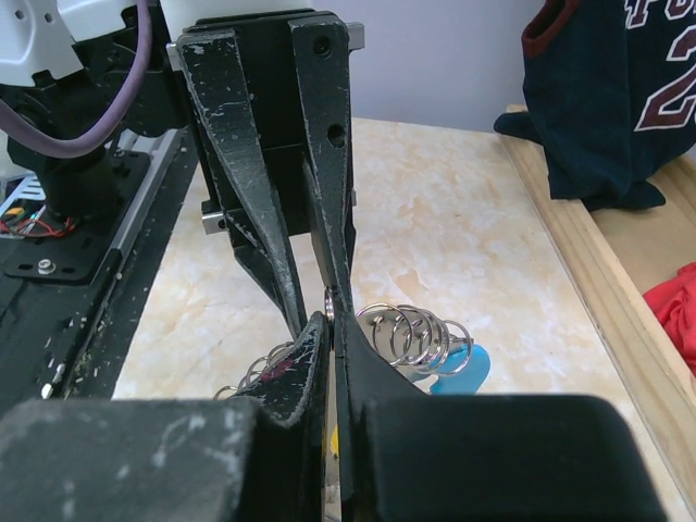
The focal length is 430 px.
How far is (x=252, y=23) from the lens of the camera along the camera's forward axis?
15.5cm

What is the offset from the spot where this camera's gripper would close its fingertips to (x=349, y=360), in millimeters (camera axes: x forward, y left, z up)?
(-51, -4, -2)

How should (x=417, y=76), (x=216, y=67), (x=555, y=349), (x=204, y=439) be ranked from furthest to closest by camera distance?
(x=417, y=76)
(x=555, y=349)
(x=216, y=67)
(x=204, y=439)

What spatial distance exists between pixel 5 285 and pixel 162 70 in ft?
0.828

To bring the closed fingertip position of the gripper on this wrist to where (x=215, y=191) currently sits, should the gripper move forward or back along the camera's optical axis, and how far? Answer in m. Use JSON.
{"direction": "forward", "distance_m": 0.057}

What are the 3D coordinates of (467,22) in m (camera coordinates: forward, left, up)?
(0.603, -0.170, 0.346)

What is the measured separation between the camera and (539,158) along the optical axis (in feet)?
1.774

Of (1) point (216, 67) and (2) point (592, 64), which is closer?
(1) point (216, 67)

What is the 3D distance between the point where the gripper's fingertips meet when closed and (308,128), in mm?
74

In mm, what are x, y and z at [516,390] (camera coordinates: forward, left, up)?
(359, -142, -107)

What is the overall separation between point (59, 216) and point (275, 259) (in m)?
0.353

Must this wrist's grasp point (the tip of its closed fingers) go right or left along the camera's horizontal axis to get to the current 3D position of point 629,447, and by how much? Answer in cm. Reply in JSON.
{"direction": "right", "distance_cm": 2.5}

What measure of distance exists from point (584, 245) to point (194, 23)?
0.423 metres

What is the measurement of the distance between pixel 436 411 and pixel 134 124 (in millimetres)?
307

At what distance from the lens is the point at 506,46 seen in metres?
0.626

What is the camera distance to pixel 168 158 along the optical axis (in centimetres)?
51.8

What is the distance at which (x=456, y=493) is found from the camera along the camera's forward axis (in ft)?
0.098

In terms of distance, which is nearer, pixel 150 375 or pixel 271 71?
pixel 271 71

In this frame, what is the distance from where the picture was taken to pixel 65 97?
1.034ft

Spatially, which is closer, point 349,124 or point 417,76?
point 349,124

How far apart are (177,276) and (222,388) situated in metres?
0.126

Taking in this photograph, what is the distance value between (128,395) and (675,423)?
1.367 ft

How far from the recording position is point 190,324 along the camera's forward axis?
362 millimetres

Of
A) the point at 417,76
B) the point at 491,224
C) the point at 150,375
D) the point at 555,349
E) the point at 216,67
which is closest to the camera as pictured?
the point at 216,67

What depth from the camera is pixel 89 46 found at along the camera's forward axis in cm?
25.5

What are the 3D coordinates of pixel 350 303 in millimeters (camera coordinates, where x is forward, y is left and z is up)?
(163, -1, -15)

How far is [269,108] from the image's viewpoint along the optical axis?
0.173 meters
